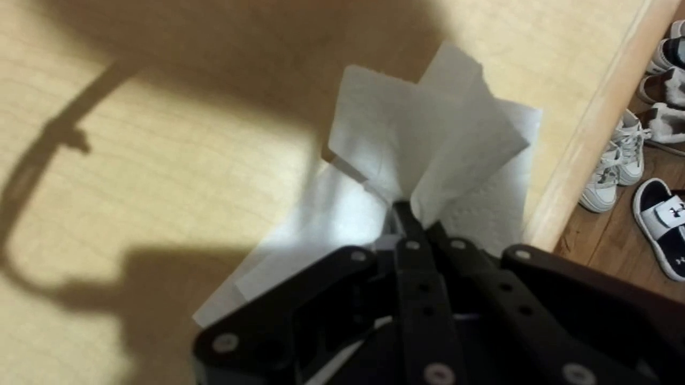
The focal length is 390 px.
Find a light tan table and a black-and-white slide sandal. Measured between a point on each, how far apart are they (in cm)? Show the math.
Light tan table: at (214, 187), depth ≈ 17.3 cm
Black-and-white slide sandal: at (663, 230), depth ≈ 102.8 cm
Offset in the image plane ≈ 89.8 cm
Depth offset = 102.8 − 17.3 = 85.5 cm
Total distance = √(offset in the image plane² + depth offset²) = √(89.8² + 85.5²) = 124.0 cm
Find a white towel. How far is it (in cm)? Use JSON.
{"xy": [390, 117], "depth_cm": 16.3}
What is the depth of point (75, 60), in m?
0.171
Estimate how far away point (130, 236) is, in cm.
17.0
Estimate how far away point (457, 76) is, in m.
0.157
